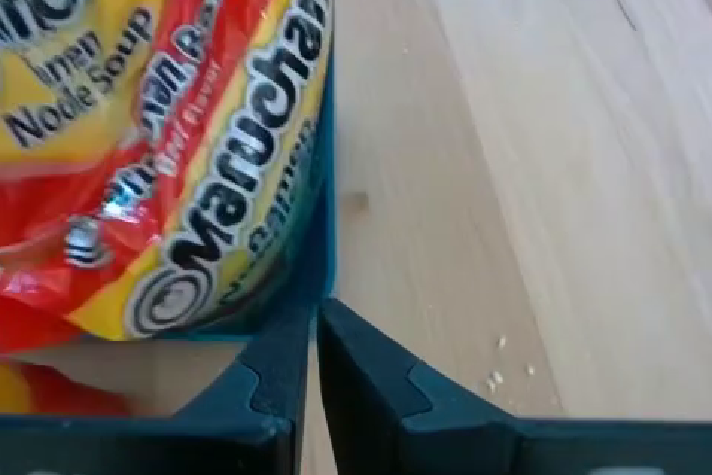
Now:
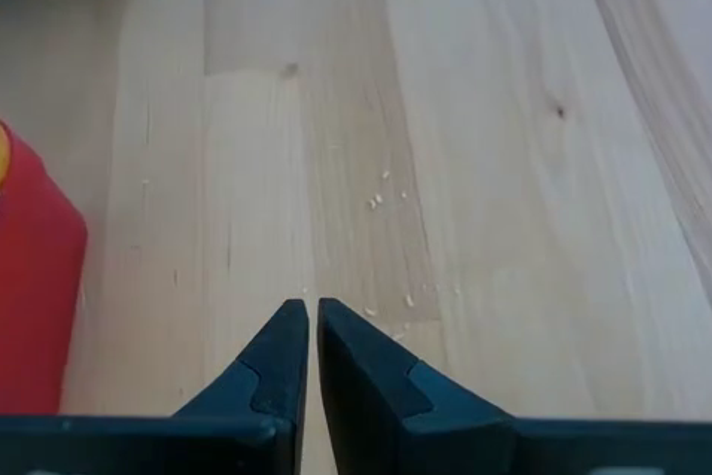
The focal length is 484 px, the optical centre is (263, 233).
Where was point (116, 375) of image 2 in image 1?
out of view
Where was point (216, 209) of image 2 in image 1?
hidden
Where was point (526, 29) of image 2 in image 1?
[660, 129]
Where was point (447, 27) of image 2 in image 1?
[554, 134]
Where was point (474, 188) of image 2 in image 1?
[627, 357]
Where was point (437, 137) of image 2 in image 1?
[565, 286]
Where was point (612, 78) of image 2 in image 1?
out of view
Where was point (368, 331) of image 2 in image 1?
on the gripper
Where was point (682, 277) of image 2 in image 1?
out of view
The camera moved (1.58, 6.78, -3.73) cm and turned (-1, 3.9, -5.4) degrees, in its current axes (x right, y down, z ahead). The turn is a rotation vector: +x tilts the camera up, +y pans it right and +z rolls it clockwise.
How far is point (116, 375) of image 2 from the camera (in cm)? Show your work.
Match in image 1: out of view, so can't triangulate
Depth: about 19.9 cm
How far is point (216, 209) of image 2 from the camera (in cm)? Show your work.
Match in image 1: hidden, so can't triangulate
Depth: about 21.8 cm
